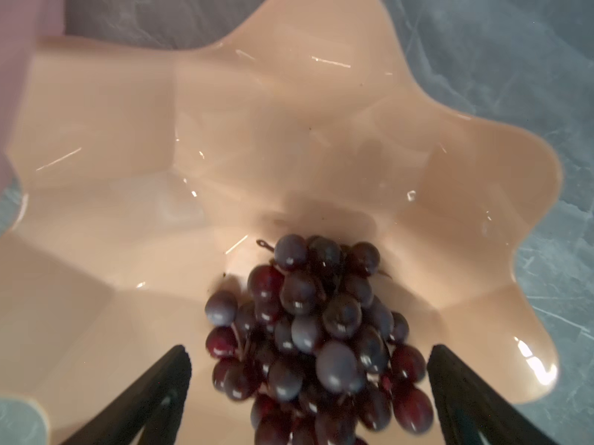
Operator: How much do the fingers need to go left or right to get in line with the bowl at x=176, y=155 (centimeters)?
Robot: Left by 5.8 centimetres
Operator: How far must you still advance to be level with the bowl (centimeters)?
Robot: 4.9 centimetres
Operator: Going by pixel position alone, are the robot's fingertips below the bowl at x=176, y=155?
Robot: Yes
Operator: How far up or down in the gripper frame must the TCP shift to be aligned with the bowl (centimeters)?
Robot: Up by 6.0 centimetres
